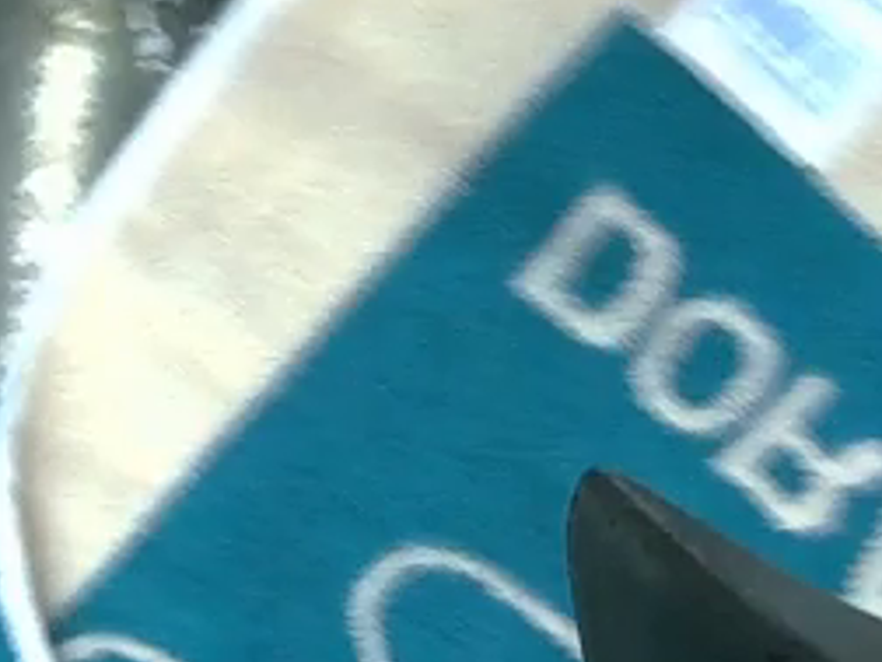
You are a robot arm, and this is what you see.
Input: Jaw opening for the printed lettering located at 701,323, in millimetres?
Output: 25mm.
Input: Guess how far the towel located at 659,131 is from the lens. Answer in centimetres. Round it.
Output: 24cm.
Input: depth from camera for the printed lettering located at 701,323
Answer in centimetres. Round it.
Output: 25cm.
